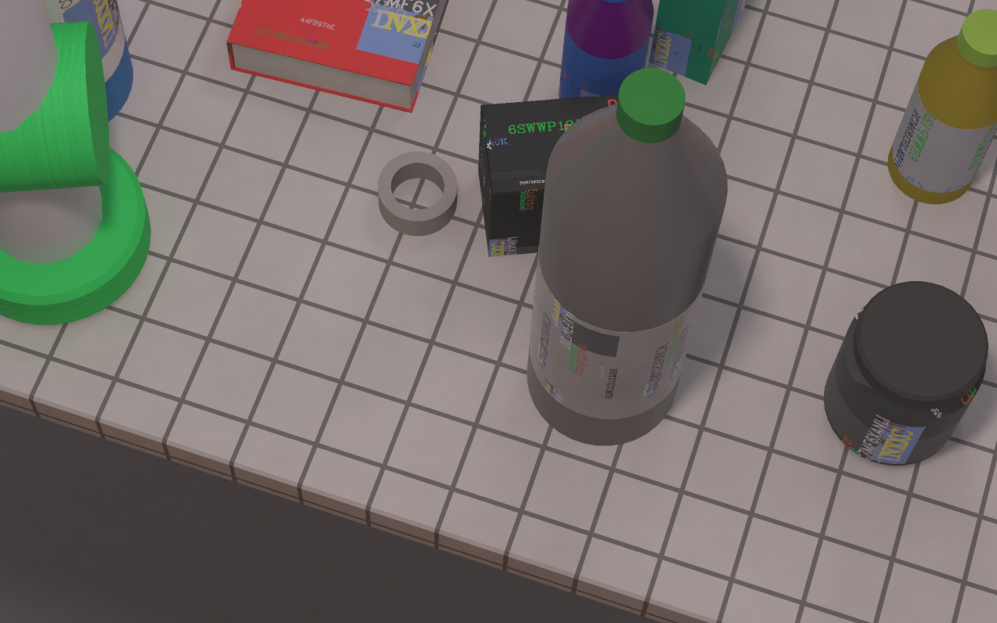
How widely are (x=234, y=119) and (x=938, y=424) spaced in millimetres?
465

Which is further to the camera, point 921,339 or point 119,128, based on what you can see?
point 119,128

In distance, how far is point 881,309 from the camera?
1.13 metres

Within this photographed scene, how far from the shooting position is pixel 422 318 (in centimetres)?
122.4

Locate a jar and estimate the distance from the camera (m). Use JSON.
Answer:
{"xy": [906, 373], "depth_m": 1.112}

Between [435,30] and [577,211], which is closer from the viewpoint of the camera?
[577,211]

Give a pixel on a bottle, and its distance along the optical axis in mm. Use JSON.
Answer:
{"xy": [949, 115], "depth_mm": 1178}

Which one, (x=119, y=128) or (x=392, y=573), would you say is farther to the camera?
(x=392, y=573)

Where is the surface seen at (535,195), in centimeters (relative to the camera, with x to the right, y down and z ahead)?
(2.1, -6.6, 117.8)

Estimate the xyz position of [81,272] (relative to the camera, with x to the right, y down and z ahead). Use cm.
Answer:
(-24.0, -2.3, 119.2)

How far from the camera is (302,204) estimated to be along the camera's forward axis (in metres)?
1.25

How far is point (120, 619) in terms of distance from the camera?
203.8 centimetres

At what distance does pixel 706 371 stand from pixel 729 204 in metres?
0.11

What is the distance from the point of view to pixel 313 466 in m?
1.18

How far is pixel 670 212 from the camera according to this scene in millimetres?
968

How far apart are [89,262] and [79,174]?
0.389 feet

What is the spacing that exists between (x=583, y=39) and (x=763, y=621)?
347mm

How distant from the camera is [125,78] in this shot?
1268 millimetres

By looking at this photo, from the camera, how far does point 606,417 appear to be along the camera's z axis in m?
1.15
